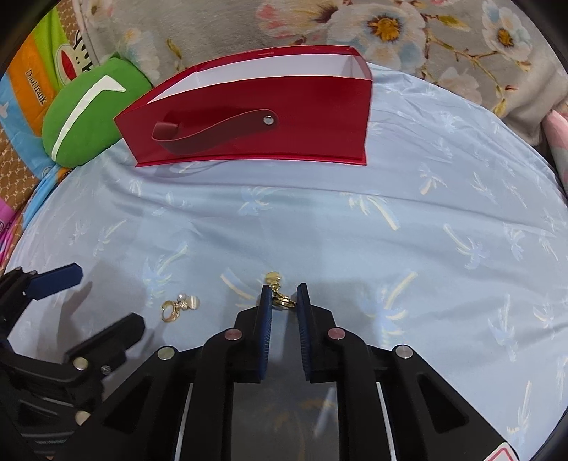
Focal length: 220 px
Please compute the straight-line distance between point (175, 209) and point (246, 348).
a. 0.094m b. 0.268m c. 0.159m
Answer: c. 0.159m
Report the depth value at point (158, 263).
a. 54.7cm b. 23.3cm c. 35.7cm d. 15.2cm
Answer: d. 15.2cm
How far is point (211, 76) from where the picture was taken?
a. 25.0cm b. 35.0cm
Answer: b. 35.0cm
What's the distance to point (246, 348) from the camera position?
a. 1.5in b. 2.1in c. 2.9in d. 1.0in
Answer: c. 2.9in
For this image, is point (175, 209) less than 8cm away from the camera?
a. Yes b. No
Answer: b. No
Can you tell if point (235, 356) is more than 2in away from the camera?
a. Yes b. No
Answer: a. Yes
